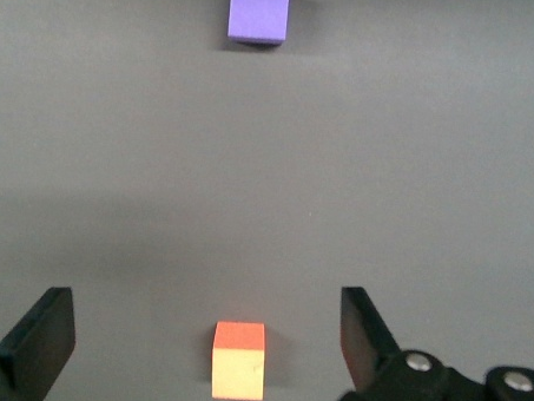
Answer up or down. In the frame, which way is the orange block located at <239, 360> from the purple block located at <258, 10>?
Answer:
down
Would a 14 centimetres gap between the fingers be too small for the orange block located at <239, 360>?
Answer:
no
